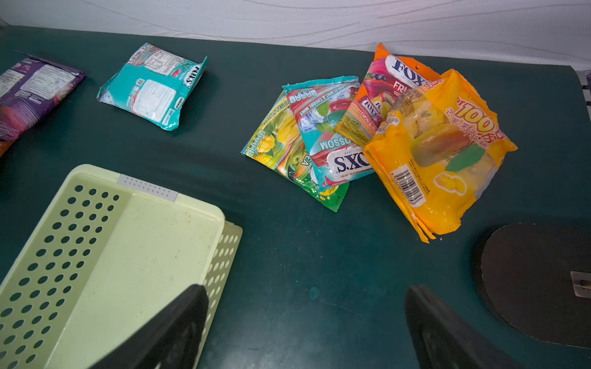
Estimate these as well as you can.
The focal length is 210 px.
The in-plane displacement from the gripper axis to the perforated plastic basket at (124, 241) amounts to 0.260 meters to the left and 0.121 meters down.
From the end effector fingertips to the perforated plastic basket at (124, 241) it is 0.332 meters.
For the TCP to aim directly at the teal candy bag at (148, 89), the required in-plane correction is 0.261 meters to the left and 0.061 meters up.
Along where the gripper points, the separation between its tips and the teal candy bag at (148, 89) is 0.311 meters.
